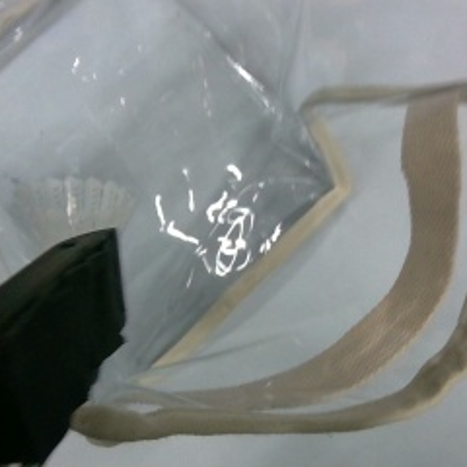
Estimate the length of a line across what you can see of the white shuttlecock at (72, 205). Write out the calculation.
Physical span ≈ 7.2 cm
Endpoints: (23, 218), (128, 191)
Span in the image = √((128 - 23)² + (218 - 191)²) = 108 px
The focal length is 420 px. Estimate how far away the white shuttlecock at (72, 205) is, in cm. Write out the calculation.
Distance = focal length · physical span / span in the image = 420 · 7.2 / 108 = 28.0 cm
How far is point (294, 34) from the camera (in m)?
0.28
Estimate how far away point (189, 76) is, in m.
0.28
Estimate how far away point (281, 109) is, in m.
0.28
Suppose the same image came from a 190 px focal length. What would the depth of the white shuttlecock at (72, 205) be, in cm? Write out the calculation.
Distance = focal length · physical span / span in the image = 190 · 7.2 / 108 = 12.7 cm
